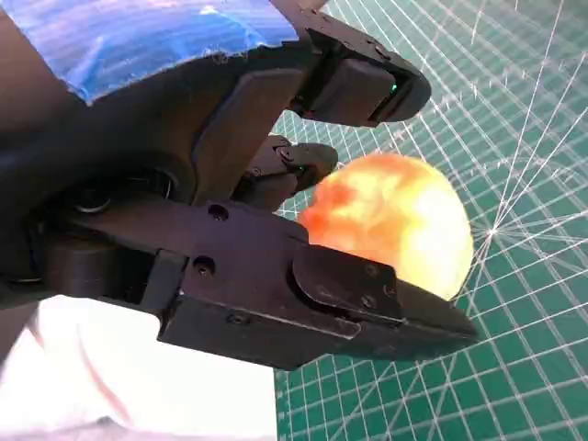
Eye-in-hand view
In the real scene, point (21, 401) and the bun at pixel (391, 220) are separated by 46.2 cm, point to point.
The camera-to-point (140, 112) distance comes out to 5.6 cm.
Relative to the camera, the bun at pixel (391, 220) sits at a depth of 12.5 cm.
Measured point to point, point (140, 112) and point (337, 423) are 14.6 cm apart.
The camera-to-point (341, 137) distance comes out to 24.8 cm.
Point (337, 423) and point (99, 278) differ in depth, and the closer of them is point (99, 278).
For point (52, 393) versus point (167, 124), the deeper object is point (52, 393).
